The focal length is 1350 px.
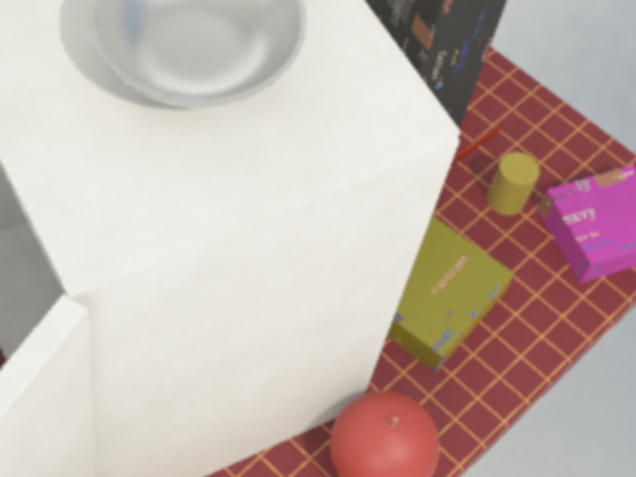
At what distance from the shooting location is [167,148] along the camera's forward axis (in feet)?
2.128

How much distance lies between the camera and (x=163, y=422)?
0.783 metres

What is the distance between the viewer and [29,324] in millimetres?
930

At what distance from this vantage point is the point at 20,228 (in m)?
0.968

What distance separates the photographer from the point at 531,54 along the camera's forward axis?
2241 millimetres

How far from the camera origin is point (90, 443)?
72.8 centimetres
